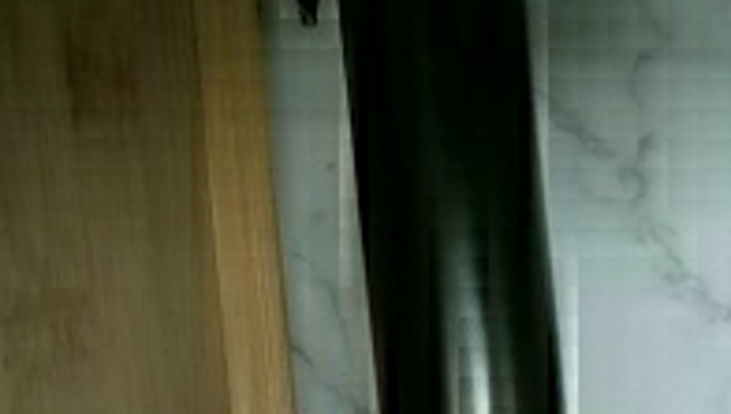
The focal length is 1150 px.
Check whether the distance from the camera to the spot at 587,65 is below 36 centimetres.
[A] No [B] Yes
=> B
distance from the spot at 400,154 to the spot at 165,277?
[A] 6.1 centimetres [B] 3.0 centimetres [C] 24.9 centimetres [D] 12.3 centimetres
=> A
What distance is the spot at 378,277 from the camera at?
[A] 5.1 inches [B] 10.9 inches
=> A
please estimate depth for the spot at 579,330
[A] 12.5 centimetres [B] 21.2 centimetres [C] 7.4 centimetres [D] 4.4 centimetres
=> B
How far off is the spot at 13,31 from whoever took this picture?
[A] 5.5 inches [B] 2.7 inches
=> A
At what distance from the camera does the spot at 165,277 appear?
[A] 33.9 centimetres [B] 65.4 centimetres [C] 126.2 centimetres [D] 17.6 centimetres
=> D
